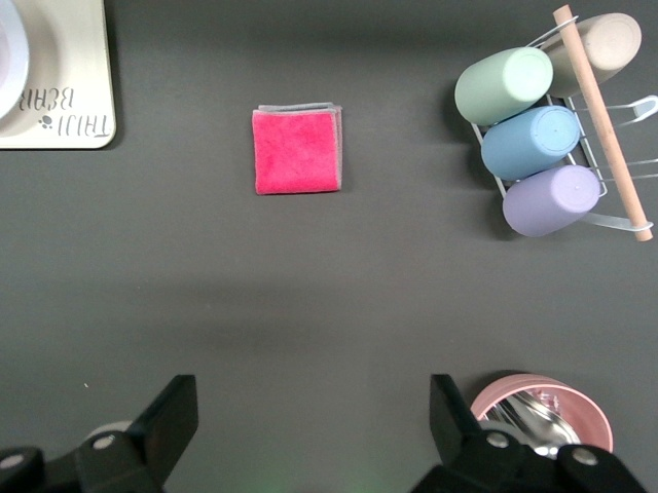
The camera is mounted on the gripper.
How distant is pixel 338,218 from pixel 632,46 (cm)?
Approx. 37.8 cm.
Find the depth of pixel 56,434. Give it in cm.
Approx. 67.7 cm.
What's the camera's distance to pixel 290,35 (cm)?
Approx. 54.6 cm.
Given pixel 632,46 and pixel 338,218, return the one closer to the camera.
Pixel 632,46.
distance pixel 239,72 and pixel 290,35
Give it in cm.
Approx. 8.8 cm.
